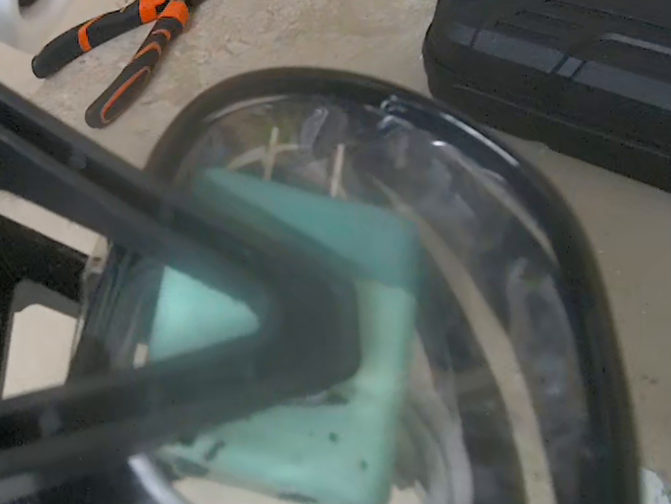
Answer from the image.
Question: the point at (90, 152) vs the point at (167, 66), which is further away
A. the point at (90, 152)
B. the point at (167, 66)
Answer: B. the point at (167, 66)

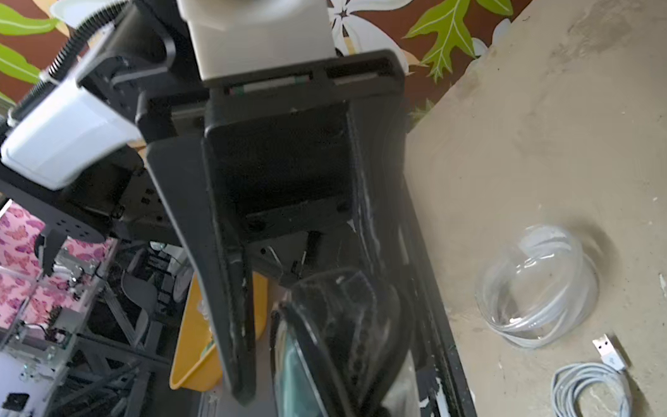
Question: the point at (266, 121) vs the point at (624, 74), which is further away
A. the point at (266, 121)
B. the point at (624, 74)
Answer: B. the point at (624, 74)

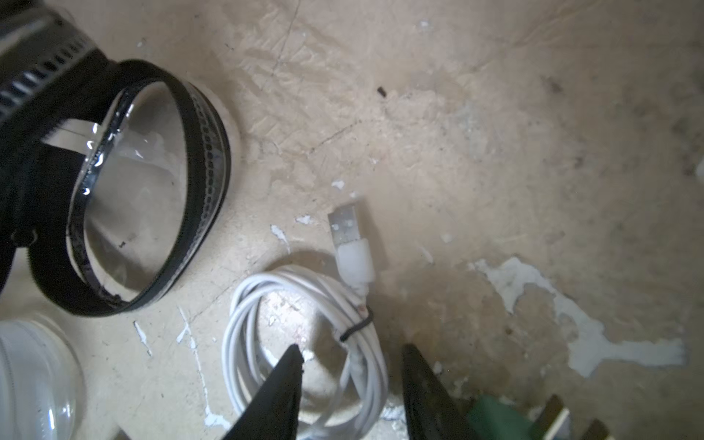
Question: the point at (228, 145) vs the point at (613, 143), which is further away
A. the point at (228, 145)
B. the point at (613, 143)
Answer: A. the point at (228, 145)

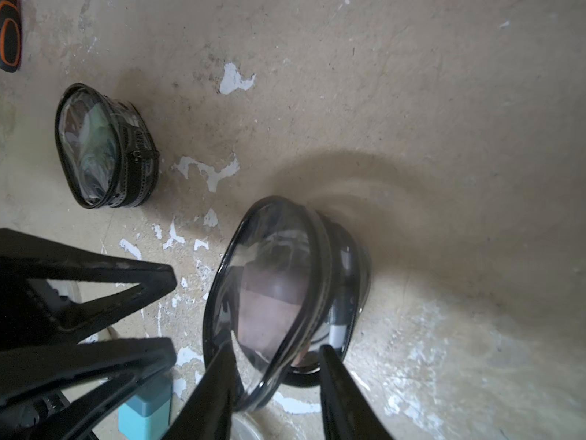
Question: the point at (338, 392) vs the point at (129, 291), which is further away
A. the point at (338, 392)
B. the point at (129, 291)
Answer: B. the point at (129, 291)

